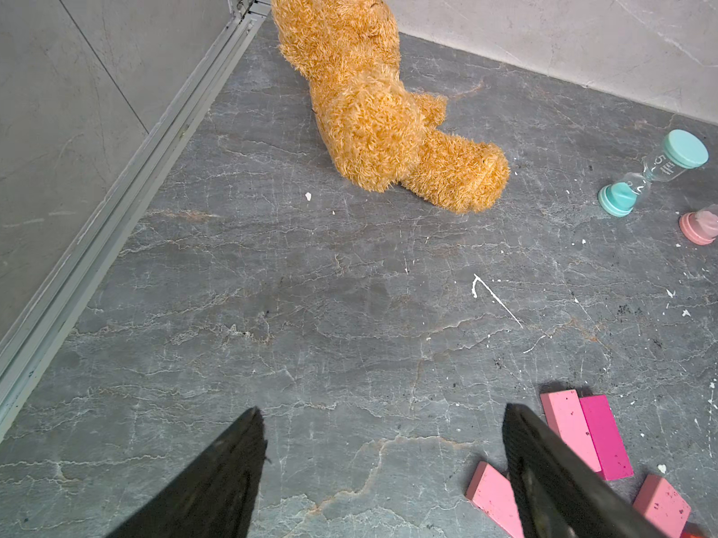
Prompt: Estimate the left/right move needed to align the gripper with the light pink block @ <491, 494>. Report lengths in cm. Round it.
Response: right: 8

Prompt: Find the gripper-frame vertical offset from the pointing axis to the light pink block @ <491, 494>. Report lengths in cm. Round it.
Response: down: 17

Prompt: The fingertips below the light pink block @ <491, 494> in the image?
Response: no

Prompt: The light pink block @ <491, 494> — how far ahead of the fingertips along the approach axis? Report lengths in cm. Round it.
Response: 7

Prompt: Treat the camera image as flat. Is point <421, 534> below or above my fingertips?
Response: below

